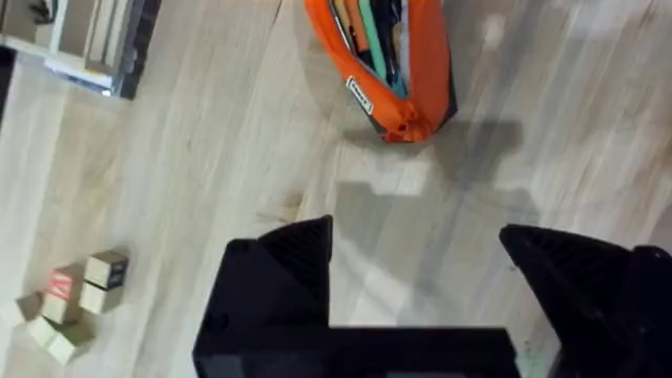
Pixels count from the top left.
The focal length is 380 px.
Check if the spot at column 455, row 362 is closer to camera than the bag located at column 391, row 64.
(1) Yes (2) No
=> (1) Yes
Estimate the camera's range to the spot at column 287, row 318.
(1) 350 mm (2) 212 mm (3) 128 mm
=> (3) 128 mm
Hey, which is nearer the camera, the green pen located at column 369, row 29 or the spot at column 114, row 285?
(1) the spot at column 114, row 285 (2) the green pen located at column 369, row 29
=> (2) the green pen located at column 369, row 29
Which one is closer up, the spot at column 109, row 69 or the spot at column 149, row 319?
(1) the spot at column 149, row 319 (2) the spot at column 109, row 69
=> (2) the spot at column 109, row 69
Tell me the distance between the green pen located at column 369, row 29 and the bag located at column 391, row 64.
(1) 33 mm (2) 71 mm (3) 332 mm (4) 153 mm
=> (1) 33 mm
